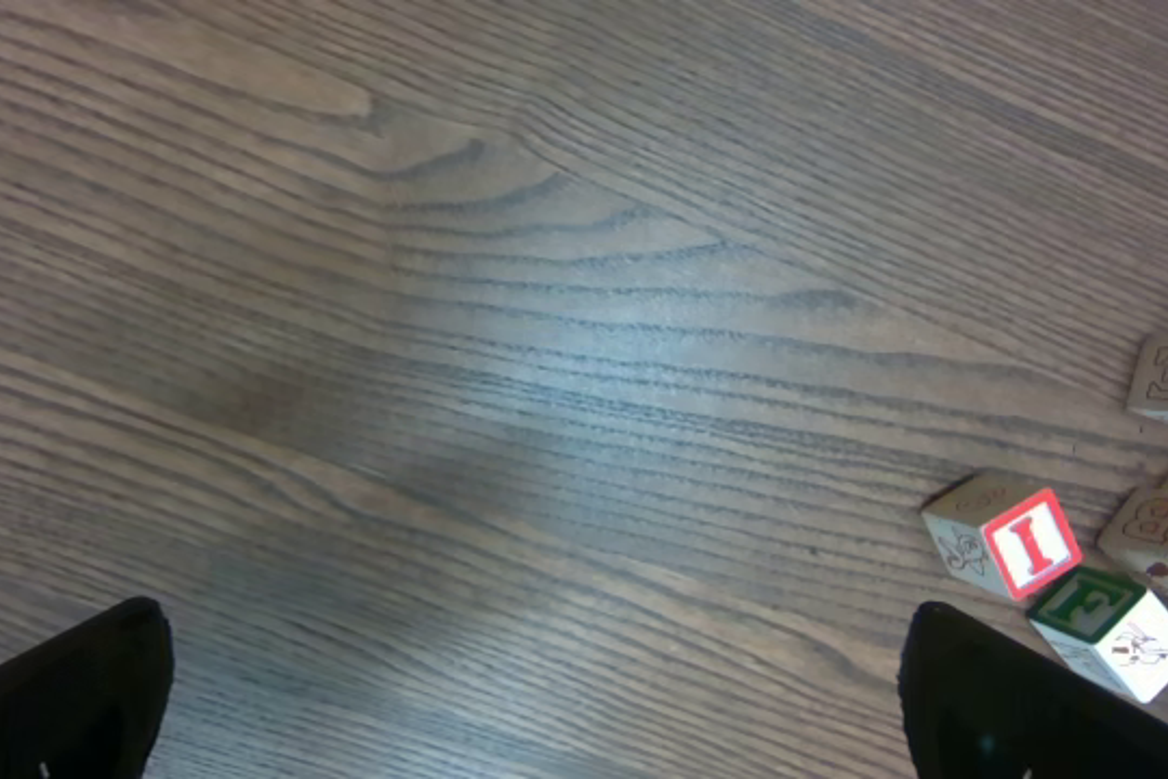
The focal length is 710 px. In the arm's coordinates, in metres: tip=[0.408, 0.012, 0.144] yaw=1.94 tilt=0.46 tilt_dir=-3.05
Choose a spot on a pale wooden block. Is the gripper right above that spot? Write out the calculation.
Pale wooden block: pixel (996, 520)
Where the gripper would land: (465, 484)
Offset right in the image ≈ 0.177 m
Offset up in the image ≈ -0.010 m
Image right, in the arm's axes = (cos(yaw), sin(yaw)) = (cos(1.94), sin(1.94)) = (-0.361, 0.933)
Image up, in the arm's axes = (-sin(yaw), cos(yaw)) = (-0.933, -0.361)
Move = offset right × image right + offset up × image up = 0.177 × (-0.361, 0.933) + (-0.010) × (-0.933, -0.361) = (-0.055, 0.169) m
Target = tip + move = (0.408, 0.012) + (-0.055, 0.169) = (0.353, 0.181) m
Distance to move = √((-0.055)² + 0.169²) = 0.178 m
Lined up (within 0.02 m)? 0.178 ≥ 0.02, so no
